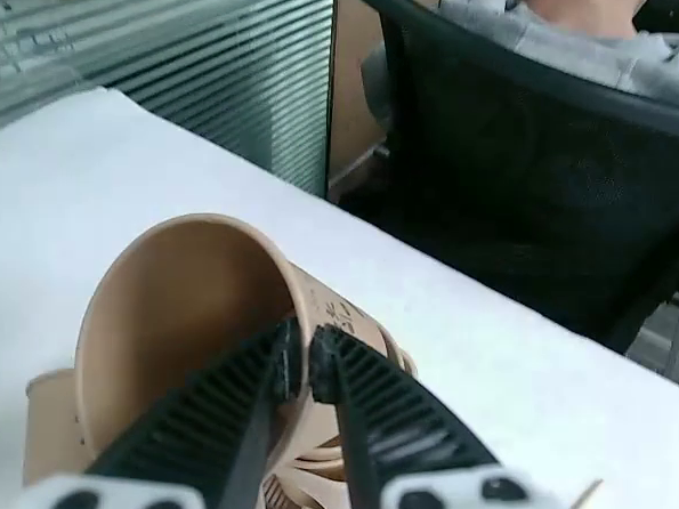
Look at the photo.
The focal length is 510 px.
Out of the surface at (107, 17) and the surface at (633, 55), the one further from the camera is the surface at (107, 17).
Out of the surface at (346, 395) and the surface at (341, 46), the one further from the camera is the surface at (341, 46).
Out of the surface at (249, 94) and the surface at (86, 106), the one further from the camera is the surface at (249, 94).
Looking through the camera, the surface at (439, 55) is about 562 mm away.
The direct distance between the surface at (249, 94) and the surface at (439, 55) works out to 470 mm.
